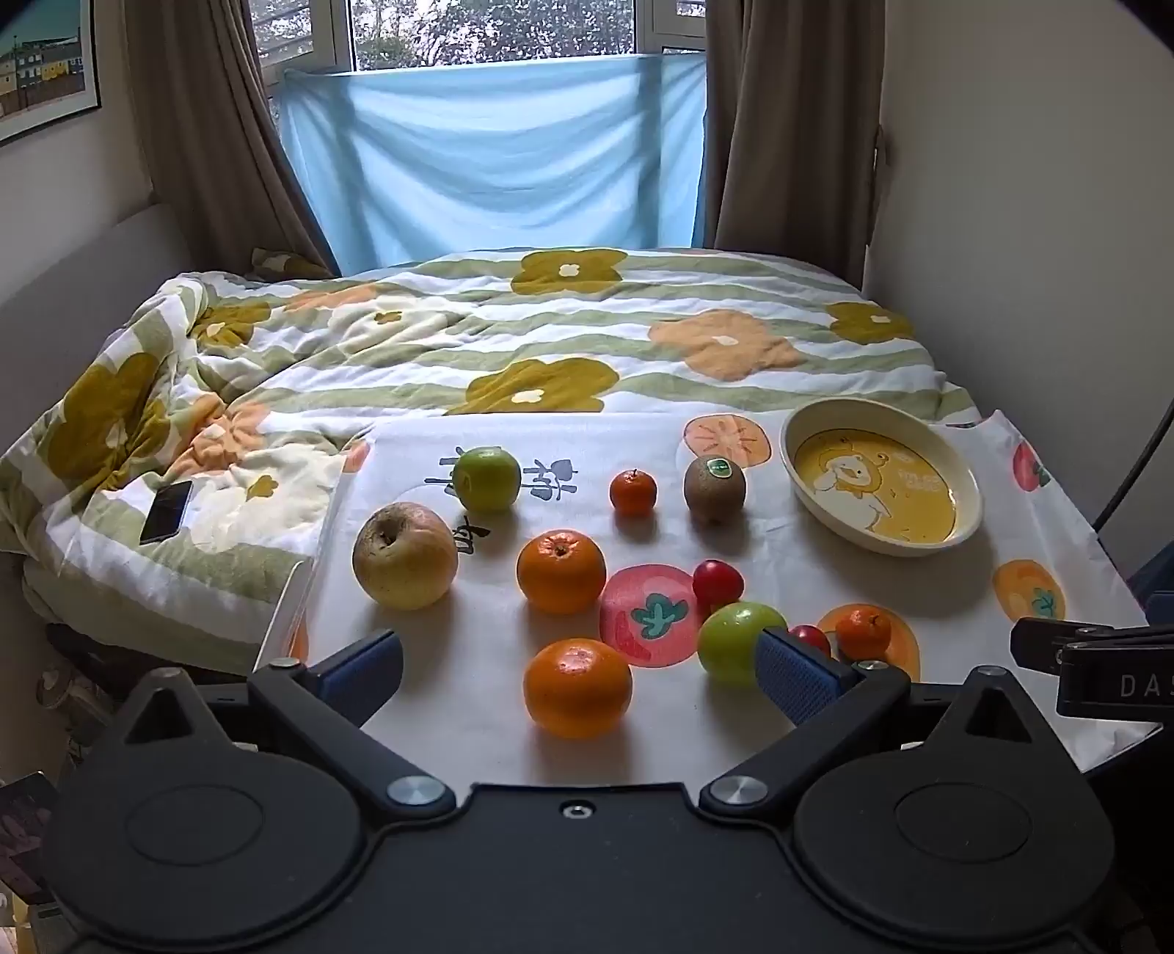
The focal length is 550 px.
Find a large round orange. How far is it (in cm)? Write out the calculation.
Location: (577, 687)
Edges: (523, 687), (632, 687)
Size in the image = 632 - 523 = 109 px
Actual size ≈ 5.9 cm
Depth = focal length * actual size / size in the image = 550 * 5.9 / 109 = 29.8 cm
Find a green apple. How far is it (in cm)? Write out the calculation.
Location: (727, 637)
Edges: (713, 677), (758, 603)
Size in the image = sqrt((758 - 713)^2 + (677 - 603)^2) = 87 px
Actual size ≈ 5.1 cm
Depth = focal length * actual size / size in the image = 550 * 5.1 / 87 = 32.2 cm
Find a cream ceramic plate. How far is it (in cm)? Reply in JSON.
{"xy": [878, 478], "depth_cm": 44.6}
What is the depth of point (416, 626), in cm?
35.9
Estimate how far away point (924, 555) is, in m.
0.366
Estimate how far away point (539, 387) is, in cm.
88.6
